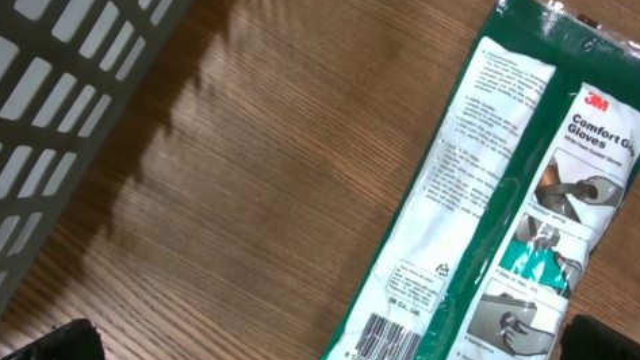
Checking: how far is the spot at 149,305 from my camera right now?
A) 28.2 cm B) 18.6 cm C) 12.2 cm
A

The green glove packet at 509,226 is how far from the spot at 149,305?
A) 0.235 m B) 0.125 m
A

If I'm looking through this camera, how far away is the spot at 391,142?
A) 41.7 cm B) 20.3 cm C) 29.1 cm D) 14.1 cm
C

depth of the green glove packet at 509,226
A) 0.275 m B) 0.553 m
A

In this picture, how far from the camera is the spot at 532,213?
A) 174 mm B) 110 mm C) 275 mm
C

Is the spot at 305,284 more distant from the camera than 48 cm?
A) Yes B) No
B

